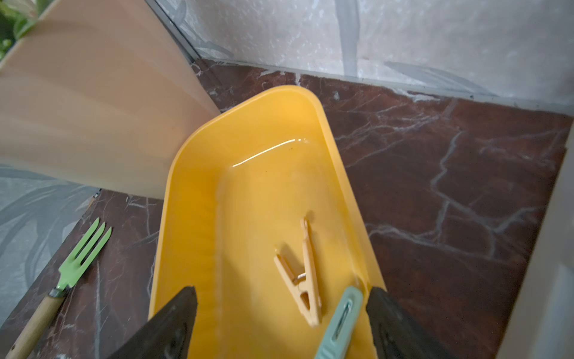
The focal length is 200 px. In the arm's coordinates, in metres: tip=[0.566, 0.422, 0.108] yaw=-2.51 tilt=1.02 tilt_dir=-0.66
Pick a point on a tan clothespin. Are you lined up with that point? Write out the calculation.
Tan clothespin: at (311, 273)
Where the gripper would land if lowered vertically: (322, 297)
Gap right in the picture: about -0.006 m
Gap up in the picture: about 0.016 m
Picture right, in the arm's axes = (cos(yaw), sin(yaw)) = (cos(-2.51), sin(-2.51)) = (-0.807, -0.590)
Picture up, in the arm's axes = (-sin(yaw), cos(yaw)) = (0.590, -0.807)
Move = gap right * picture right + gap up * picture up = -0.006 * (-0.807, -0.590) + 0.016 * (0.590, -0.807) = (0.014, -0.009) m
New position = tip + move = (0.566, 0.422) + (0.014, -0.009) = (0.580, 0.413) m
Length of the move = sqrt(0.014^2 + (-0.009)^2) = 0.017 m
Lined up (within 0.02 m)? 0.017 < 0.02, so yes
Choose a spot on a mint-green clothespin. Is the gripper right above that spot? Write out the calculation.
Mint-green clothespin: at (342, 320)
Where the gripper would land if lowered vertically: (322, 297)
Gap right in the picture: about 0.013 m
Gap up in the picture: about -0.013 m
Picture right, in the arm's axes = (cos(yaw), sin(yaw)) = (cos(-2.51), sin(-2.51)) = (-0.807, -0.590)
Picture up, in the arm's axes = (-sin(yaw), cos(yaw)) = (0.590, -0.807)
Move = gap right * picture right + gap up * picture up = 0.013 * (-0.807, -0.590) + (-0.013) * (0.590, -0.807) = (-0.018, 0.003) m
New position = tip + move = (0.566, 0.422) + (-0.018, 0.003) = (0.548, 0.425) m
Length of the move = sqrt((-0.018)^2 + 0.003^2) = 0.018 m
Lined up (within 0.02 m)? 0.018 < 0.02, so yes
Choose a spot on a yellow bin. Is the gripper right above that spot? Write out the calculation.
Yellow bin: at (255, 186)
Where the gripper would land if lowered vertically: (322, 297)
Gap right in the picture: about -0.069 m
Gap up in the picture: about 0.104 m
Picture right, in the arm's axes = (cos(yaw), sin(yaw)) = (cos(-2.51), sin(-2.51)) = (-0.807, -0.590)
Picture up, in the arm's axes = (-sin(yaw), cos(yaw)) = (0.590, -0.807)
Move = gap right * picture right + gap up * picture up = -0.069 * (-0.807, -0.590) + 0.104 * (0.590, -0.807) = (0.117, -0.043) m
New position = tip + move = (0.566, 0.422) + (0.117, -0.043) = (0.683, 0.379) m
Length of the move = sqrt(0.117^2 + (-0.043)^2) = 0.125 m
Lined up (within 0.02 m)? 0.125 >= 0.02, so no
